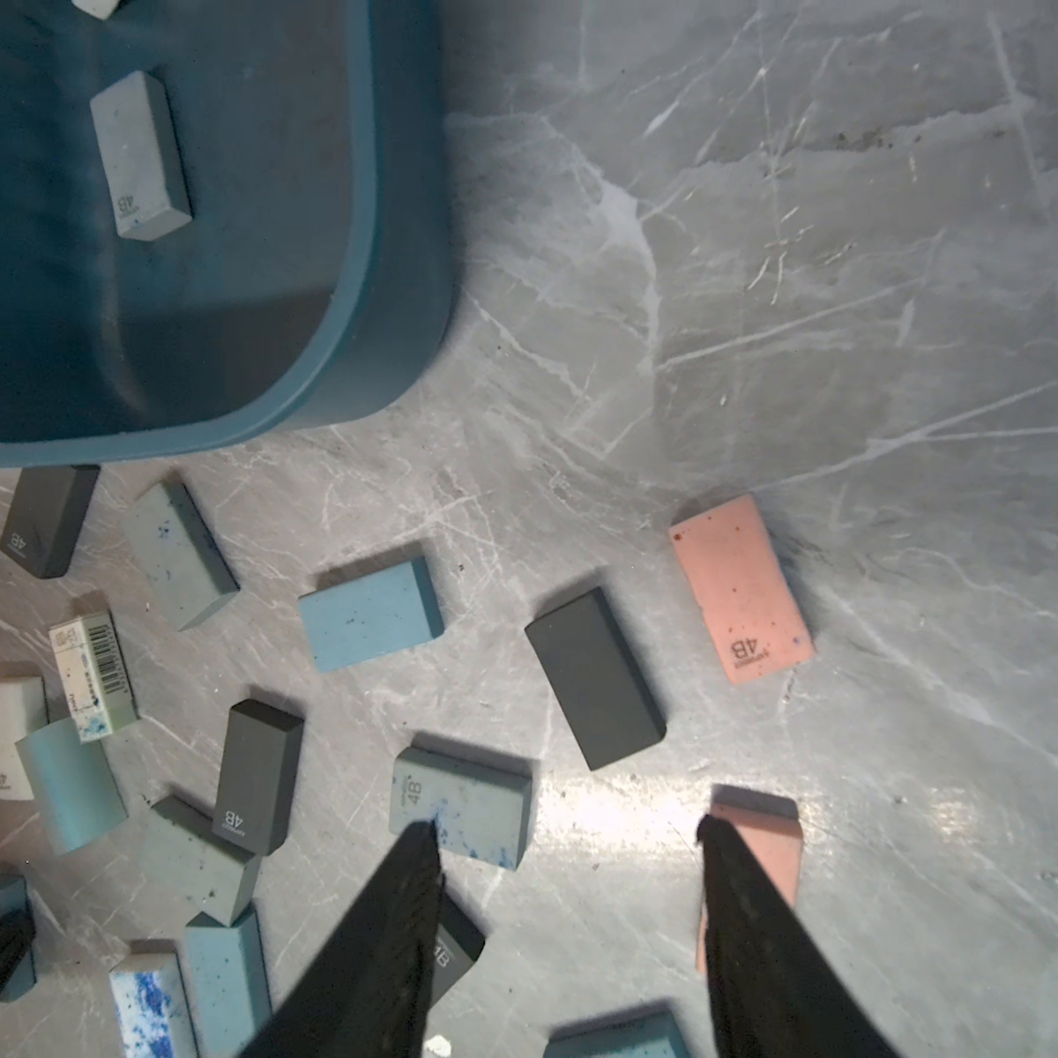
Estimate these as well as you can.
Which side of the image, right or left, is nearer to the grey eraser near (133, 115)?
left
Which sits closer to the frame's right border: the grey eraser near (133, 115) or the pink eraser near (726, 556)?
the pink eraser
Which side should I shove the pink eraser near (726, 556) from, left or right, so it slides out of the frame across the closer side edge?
left
